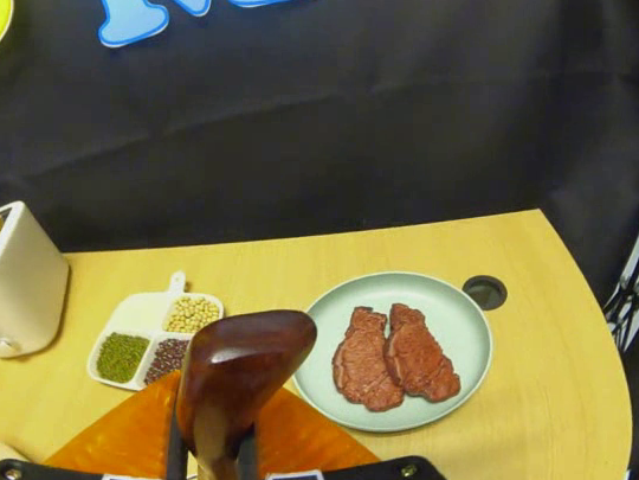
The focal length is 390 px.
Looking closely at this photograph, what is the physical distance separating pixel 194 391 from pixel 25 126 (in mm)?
663

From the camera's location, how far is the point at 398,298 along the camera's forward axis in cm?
41.6

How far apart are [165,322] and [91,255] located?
0.909 ft

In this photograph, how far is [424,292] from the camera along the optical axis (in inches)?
16.24

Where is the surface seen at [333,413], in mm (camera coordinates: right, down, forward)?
(23, 177, 317)

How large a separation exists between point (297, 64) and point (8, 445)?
68.0 centimetres

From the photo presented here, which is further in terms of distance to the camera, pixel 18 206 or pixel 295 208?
pixel 295 208

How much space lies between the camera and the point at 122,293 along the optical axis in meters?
0.492

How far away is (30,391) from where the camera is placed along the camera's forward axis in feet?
1.143

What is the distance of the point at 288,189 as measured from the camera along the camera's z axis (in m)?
0.599

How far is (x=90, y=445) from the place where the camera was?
0.078m

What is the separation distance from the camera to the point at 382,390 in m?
0.324

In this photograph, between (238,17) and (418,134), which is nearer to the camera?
(238,17)

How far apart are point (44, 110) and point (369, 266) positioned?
576mm

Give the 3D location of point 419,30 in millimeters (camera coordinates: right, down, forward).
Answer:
(163, -315, 443)

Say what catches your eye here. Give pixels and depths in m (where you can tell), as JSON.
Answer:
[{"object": "wooden spoon", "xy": [234, 375], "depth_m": 0.078}, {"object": "table", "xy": [548, 446]}]

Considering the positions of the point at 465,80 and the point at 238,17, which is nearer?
the point at 238,17

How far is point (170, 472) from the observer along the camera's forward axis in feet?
0.248
